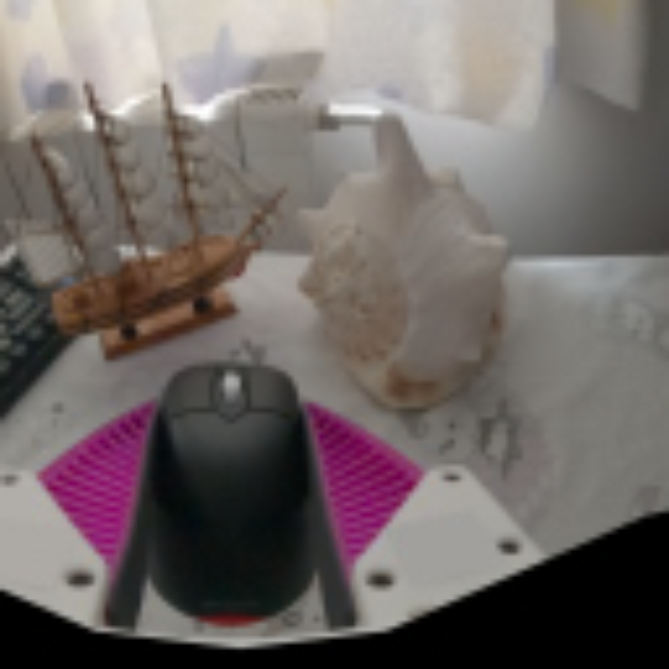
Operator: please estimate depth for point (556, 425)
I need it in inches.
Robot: 13.3 in
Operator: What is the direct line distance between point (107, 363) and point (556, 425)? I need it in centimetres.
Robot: 39.4 cm
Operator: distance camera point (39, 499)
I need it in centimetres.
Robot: 8.1 cm
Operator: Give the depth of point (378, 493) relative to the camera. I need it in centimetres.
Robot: 10.4 cm
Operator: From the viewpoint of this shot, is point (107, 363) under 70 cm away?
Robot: yes
